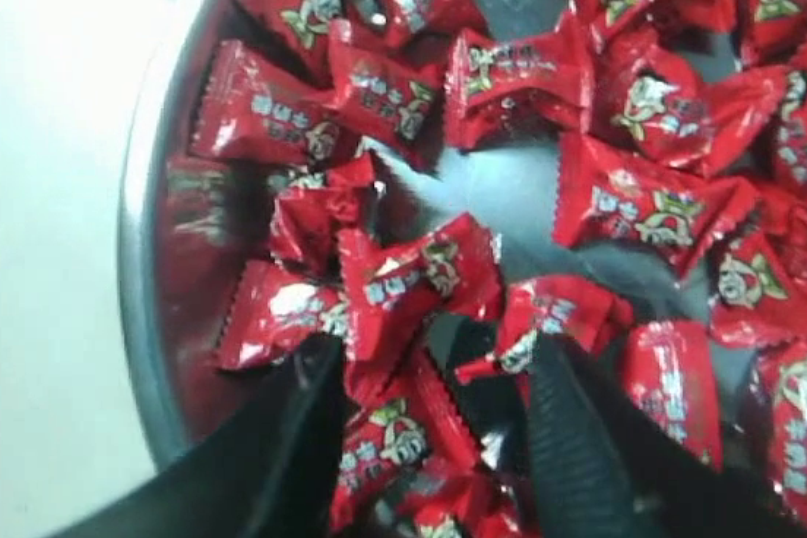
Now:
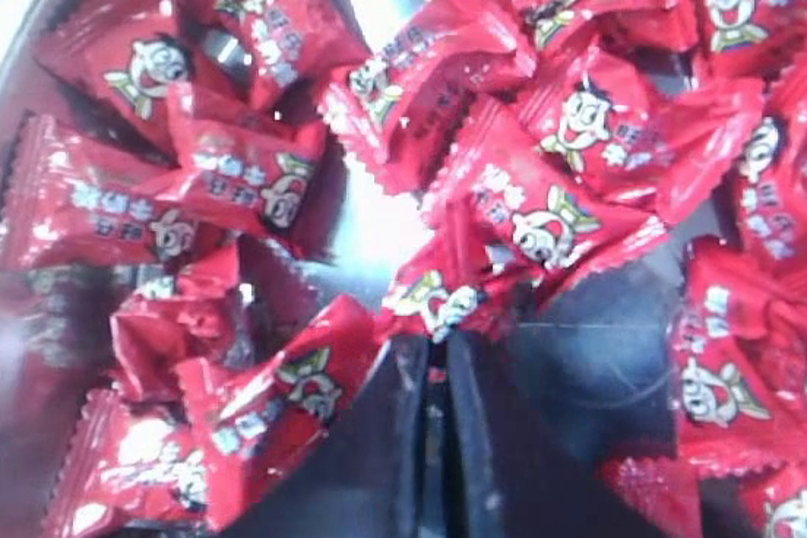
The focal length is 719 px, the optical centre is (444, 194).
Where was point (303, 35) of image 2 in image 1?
out of view
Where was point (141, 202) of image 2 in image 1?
[300, 114]
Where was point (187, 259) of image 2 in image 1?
[328, 164]
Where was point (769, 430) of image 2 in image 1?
[786, 309]
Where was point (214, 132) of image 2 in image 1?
[367, 59]
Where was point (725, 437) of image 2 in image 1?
[751, 317]
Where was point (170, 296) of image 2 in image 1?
[321, 187]
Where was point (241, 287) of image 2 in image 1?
[376, 184]
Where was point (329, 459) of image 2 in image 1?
on the gripper
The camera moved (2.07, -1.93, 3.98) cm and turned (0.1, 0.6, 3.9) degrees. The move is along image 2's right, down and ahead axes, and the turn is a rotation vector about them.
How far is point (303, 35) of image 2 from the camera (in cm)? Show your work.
Same point in image 1: out of view, so can't triangulate
Depth ~ 14.7 cm
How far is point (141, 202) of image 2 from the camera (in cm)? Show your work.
Same point in image 1: (300, 114)
Lens distortion: small
Corrected for the turn = (300, 114) rotated by (-0.1, -0.6, -3.9) degrees = (287, 125)
Parallax in x = 287 - 141 = 146 px
Pixels from centre = 287 - 444 = -157 px
Depth = (focal length * move right - pixels from centre * move ahead) / parallax = (719 * 2.07 - (-157) * 3.98) / 146 = (1488.33 - (-624.86)) / 146 = 2113.19 / 146 = 14.5 cm
